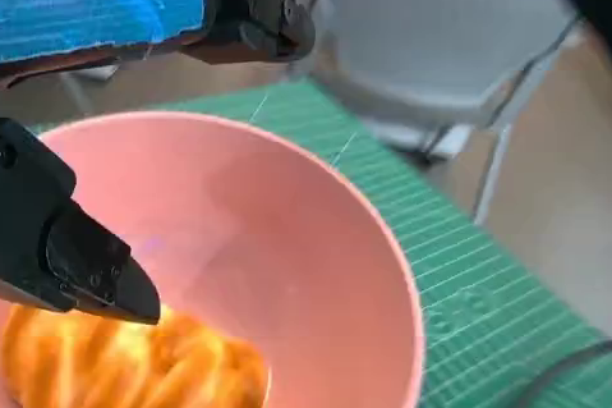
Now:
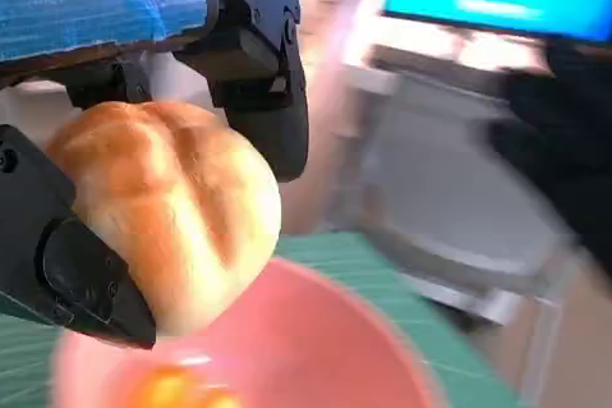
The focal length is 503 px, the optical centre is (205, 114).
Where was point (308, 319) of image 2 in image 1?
[261, 169]
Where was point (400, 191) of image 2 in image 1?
[357, 36]
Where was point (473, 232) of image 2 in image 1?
[429, 70]
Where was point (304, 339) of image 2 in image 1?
[258, 192]
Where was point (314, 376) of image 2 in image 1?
[272, 230]
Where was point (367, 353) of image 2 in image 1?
[329, 198]
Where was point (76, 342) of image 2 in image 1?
out of view
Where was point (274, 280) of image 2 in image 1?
[218, 132]
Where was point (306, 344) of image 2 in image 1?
[260, 197]
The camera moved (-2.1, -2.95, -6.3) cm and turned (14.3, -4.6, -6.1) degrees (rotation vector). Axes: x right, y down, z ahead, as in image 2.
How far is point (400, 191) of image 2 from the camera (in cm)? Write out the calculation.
In image 1: (357, 36)
Lens distortion: small
Corrected for the turn = (357, 36) rotated by (-14.3, 4.6, 6.1) degrees = (403, 181)
Shift in y = 181 − 191 = -10 px
Pixels from centre = 181 − 114 = 67 px
Depth = (focal length × move down − pixels from centre × move ahead) / shift = (503 × (-2.95) − 67 × (-6.3)) / (-10) = (-1483.85 − (-422.1)) / (-10) = -1061.75 / (-10) = 106.2 cm
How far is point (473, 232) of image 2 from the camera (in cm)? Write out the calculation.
In image 1: (429, 70)
Lens distortion: small
Corrected for the turn = (429, 70) rotated by (-14.3, 4.6, 6.1) degrees = (480, 225)
Shift in x = 480 − 473 = 7 px, too small to triangulate
Depth by eye ≈ 102.8 cm
